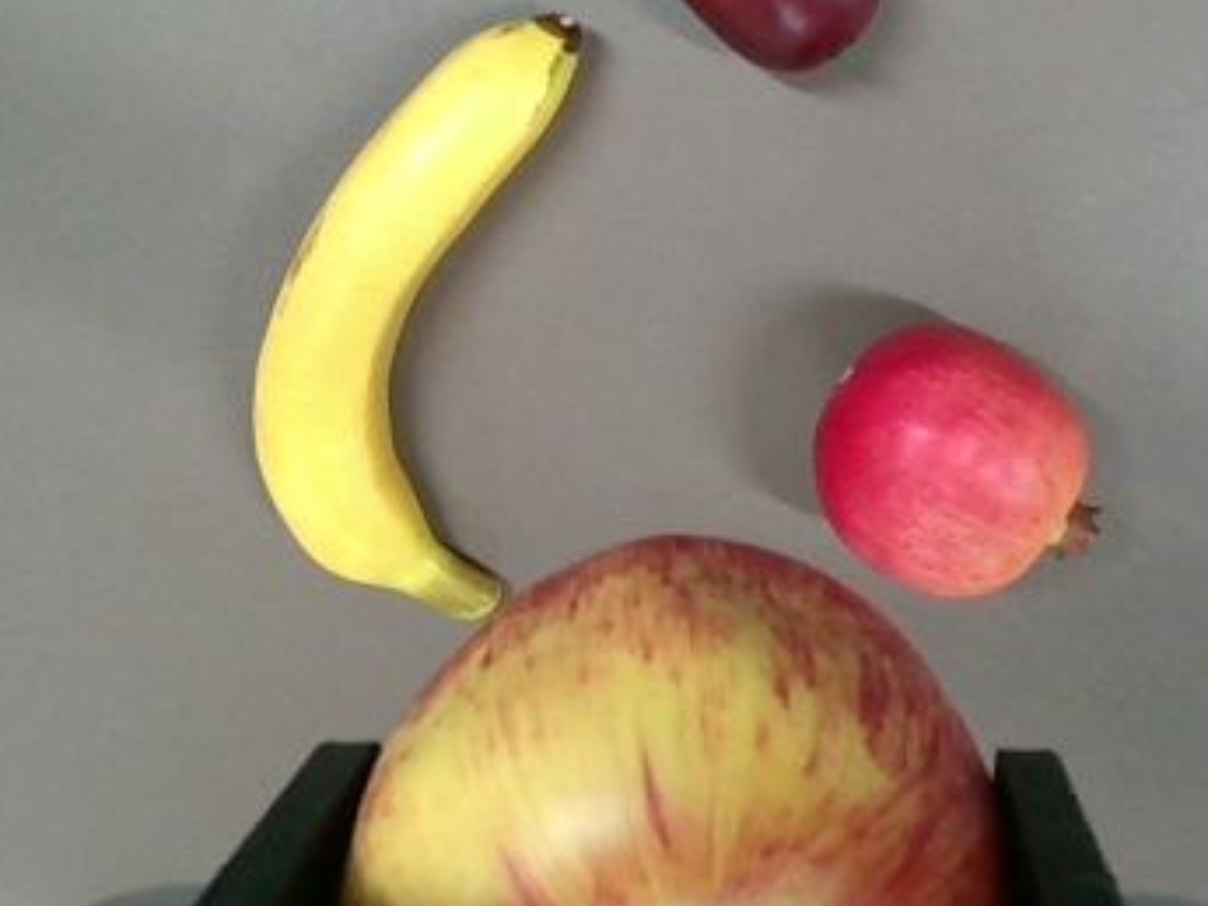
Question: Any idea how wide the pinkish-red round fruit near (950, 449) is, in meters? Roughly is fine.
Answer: 0.08

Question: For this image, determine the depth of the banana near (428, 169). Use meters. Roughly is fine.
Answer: 0.39

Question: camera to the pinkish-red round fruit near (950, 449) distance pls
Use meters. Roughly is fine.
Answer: 0.37

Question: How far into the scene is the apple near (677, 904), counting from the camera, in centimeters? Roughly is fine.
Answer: 12

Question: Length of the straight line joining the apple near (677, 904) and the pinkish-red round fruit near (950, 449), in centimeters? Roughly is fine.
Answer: 26

